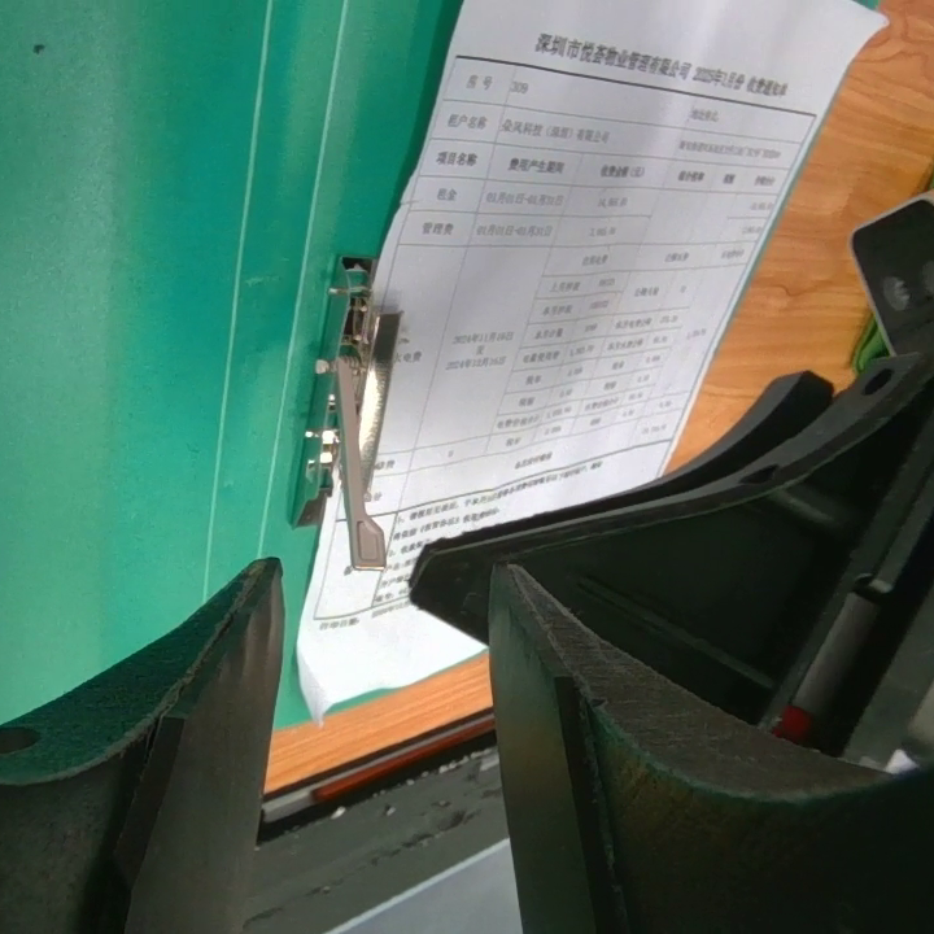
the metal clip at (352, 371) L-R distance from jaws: left 1.2cm
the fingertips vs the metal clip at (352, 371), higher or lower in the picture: lower
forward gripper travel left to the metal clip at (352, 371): 11.4cm
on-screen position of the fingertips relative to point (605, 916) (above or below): above
